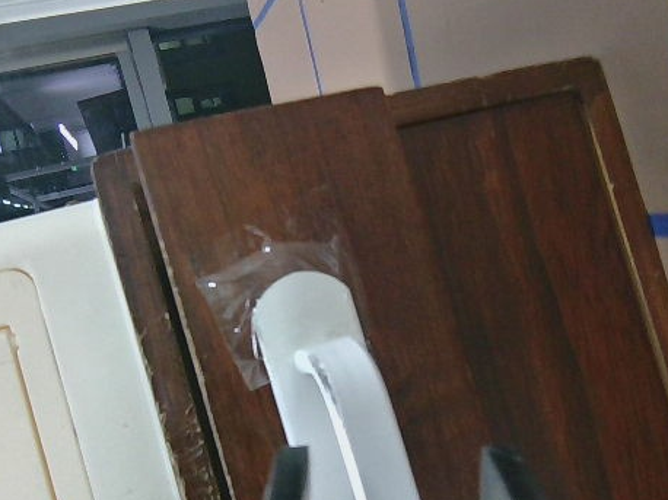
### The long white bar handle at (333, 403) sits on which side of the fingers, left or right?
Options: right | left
left

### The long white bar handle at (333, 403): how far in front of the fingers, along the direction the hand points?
0.009 metres

